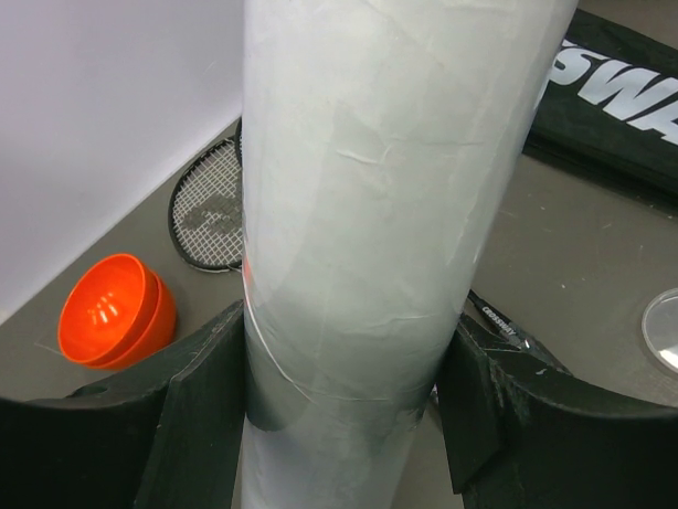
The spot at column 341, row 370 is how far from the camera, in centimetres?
10.2 cm.

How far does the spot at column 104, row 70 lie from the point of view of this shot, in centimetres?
55.3 cm.

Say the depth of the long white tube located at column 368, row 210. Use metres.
0.083 m.

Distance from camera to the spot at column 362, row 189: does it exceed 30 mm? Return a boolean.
True

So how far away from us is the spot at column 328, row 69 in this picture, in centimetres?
7.3 cm.

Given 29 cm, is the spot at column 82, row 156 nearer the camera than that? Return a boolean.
False

